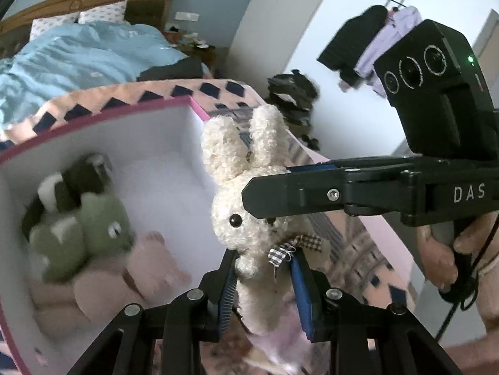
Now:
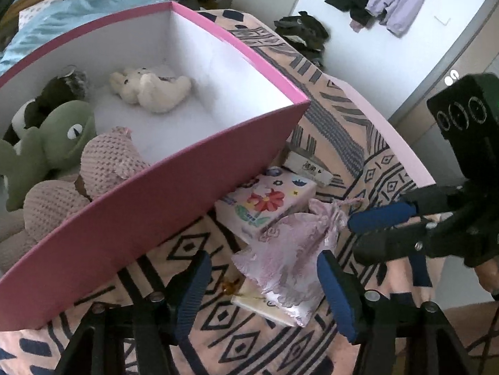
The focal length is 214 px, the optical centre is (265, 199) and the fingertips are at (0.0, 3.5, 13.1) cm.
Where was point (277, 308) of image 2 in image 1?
[276, 365]
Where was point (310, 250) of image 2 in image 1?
[298, 329]
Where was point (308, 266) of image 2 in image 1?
[299, 340]
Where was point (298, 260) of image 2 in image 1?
[292, 336]
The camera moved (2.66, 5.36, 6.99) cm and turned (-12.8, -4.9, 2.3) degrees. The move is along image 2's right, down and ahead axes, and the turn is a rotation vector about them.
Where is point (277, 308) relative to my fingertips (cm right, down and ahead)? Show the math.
Same point in image 1: (276, 365)
Lens distortion: too large to triangulate
Depth by eye ≈ 14.7 cm
Right of the camera ≈ 0.9 cm
Down from the camera ≈ 8.2 cm
Offset = (right, down, depth) - fingertips = (0.9, 8.2, 14.7) - (0.0, 3.5, 13.1) = (0.9, 4.7, 1.6) cm
Between the fingers? no
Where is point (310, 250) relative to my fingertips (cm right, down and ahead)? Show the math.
Same point in image 1: (298, 329)
Lens distortion: too large to triangulate
Depth by eye ≈ 14.6 cm
Right of the camera ≈ 3.2 cm
Down from the camera ≈ 3.6 cm
Offset = (right, down, depth) - fingertips = (3.2, 3.6, 14.6) - (0.0, 3.5, 13.1) = (3.2, 0.1, 1.5) cm
Between the fingers? maybe
